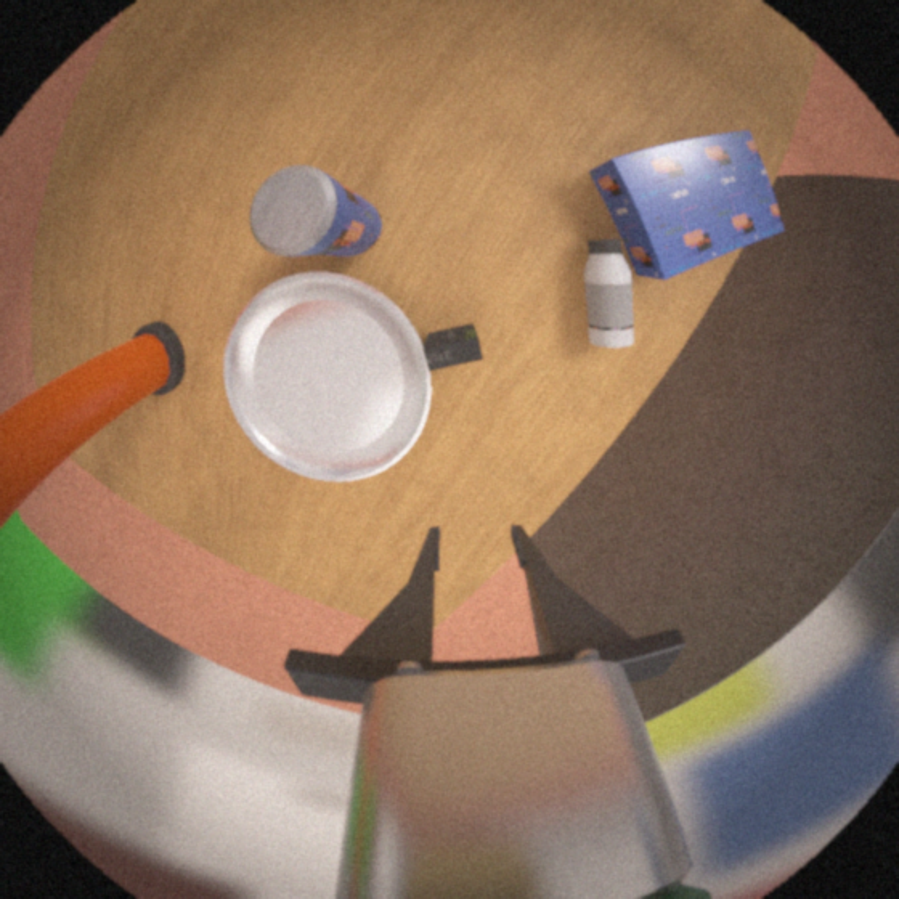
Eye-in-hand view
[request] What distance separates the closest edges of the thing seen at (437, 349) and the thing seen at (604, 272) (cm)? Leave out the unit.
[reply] 10
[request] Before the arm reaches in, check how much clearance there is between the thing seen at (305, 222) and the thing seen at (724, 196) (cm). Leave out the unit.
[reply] 19
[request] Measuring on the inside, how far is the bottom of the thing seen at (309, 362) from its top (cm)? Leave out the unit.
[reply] 2
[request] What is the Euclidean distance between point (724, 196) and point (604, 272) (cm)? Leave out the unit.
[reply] 15
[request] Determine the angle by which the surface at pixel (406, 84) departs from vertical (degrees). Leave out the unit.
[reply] 90
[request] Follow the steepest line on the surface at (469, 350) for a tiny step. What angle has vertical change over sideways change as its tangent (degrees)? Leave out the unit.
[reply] 0
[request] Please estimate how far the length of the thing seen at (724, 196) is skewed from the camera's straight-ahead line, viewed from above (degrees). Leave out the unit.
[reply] 59
